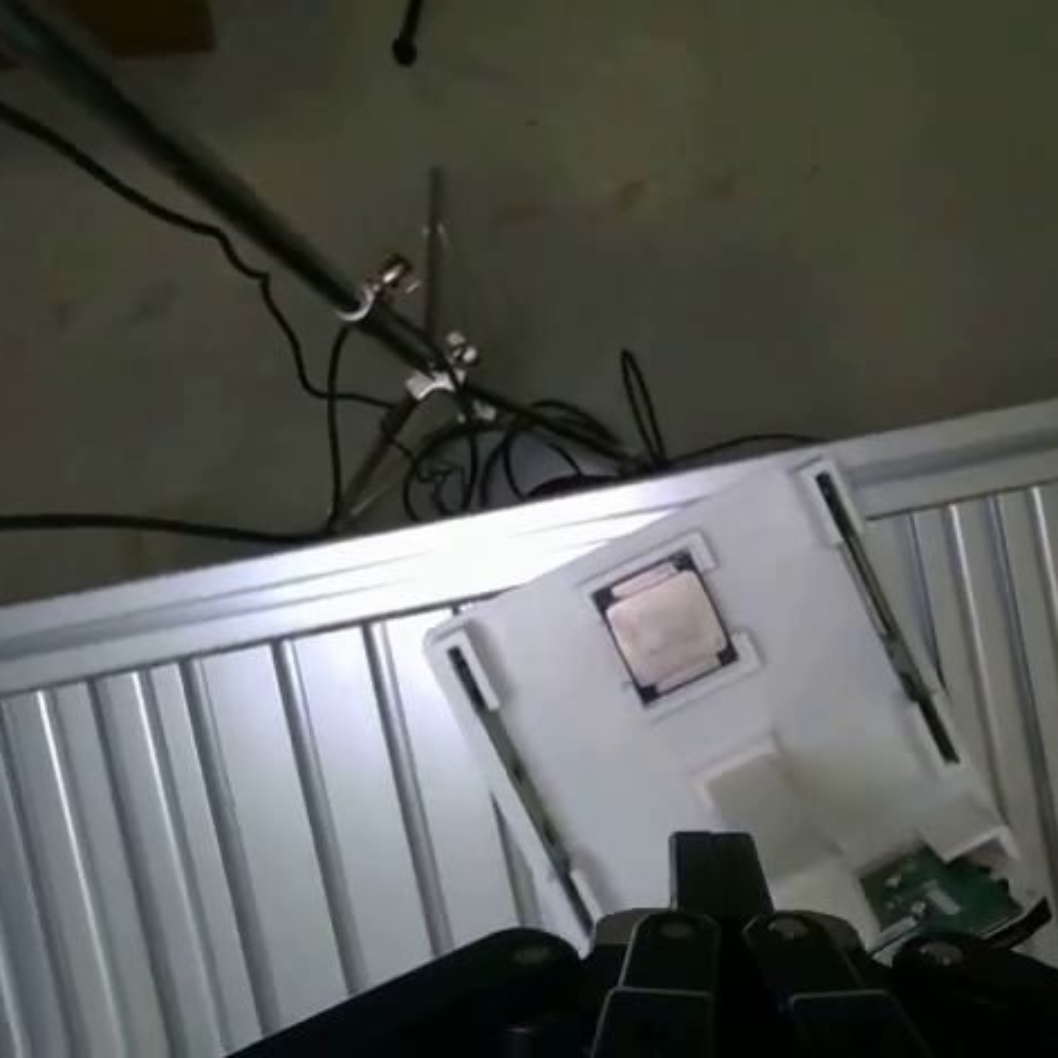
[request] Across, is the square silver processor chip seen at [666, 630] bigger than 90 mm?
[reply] no
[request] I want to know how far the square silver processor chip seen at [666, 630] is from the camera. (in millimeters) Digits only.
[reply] 371
